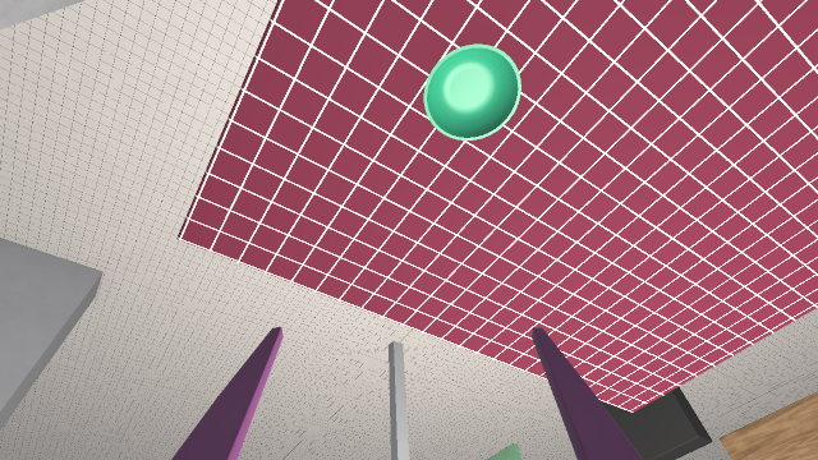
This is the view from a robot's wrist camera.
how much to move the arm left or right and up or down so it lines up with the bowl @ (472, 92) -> right 6.2 centimeters, up 2.5 centimeters
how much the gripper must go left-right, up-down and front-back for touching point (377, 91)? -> left 2.9 centimeters, up 2.7 centimeters, forward 30.9 centimeters
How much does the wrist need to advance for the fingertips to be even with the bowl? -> approx. 31.1 centimeters
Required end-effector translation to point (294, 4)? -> left 9.5 centimeters, up 10.0 centimeters, forward 29.2 centimeters
